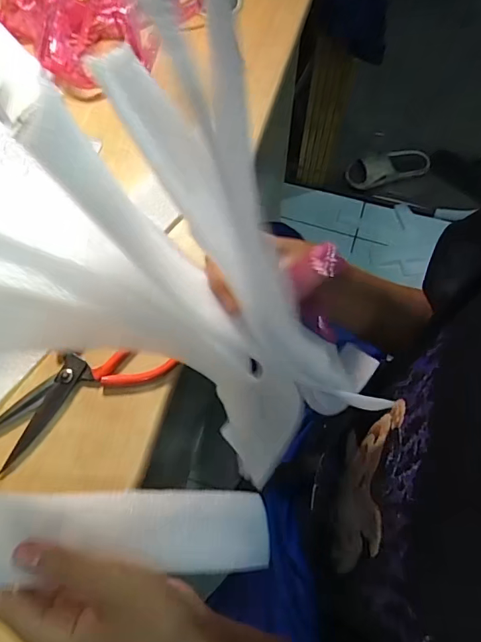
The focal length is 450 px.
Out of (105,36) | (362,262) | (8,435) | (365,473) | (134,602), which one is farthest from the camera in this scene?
(362,262)

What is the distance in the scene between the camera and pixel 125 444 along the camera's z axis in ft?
1.32

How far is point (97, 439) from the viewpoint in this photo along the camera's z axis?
0.41 metres

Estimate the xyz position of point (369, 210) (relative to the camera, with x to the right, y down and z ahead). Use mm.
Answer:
(406, -347, 1419)

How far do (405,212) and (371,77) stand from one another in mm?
411

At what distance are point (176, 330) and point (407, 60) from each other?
1256 millimetres

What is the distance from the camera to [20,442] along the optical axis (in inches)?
15.89

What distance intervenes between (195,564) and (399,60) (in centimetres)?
126.8

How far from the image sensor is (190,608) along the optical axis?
0.28 meters

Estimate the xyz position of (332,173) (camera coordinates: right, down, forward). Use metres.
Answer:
(0.291, -0.468, 1.429)

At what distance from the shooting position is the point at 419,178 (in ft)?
4.77

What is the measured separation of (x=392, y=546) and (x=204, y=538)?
147 mm

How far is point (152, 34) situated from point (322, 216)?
892 mm

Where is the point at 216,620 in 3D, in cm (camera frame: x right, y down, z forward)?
(-1.6, 19.5, 29.4)

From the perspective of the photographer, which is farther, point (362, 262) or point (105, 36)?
point (362, 262)

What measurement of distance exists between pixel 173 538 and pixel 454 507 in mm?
199

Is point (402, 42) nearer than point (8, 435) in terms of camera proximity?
No

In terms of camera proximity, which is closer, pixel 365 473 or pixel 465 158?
pixel 365 473

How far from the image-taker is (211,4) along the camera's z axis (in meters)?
0.61

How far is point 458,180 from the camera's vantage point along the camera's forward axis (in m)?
1.47

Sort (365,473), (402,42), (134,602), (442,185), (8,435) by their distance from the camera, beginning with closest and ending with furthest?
(134,602)
(365,473)
(8,435)
(402,42)
(442,185)

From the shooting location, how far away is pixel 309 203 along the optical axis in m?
1.43

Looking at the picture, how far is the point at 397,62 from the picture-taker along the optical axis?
1.17 metres
